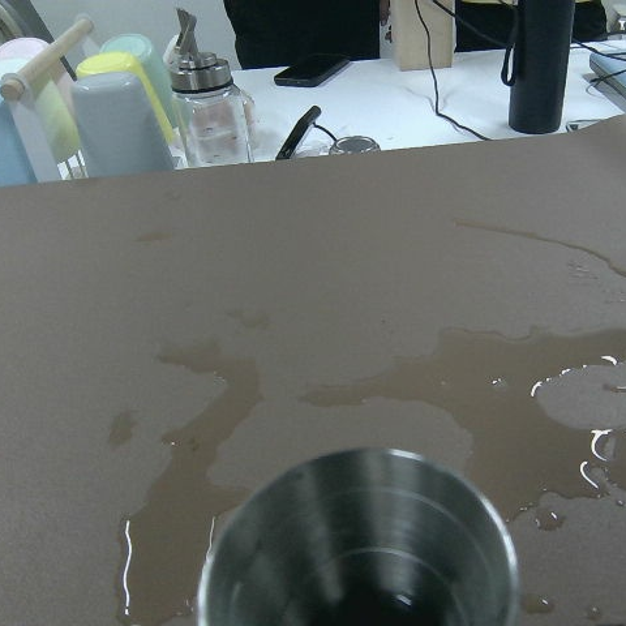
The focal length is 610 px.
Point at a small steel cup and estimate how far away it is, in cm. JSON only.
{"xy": [363, 535], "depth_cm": 11.7}
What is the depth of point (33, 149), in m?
0.499
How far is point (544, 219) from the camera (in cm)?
41.1
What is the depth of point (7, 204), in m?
0.457
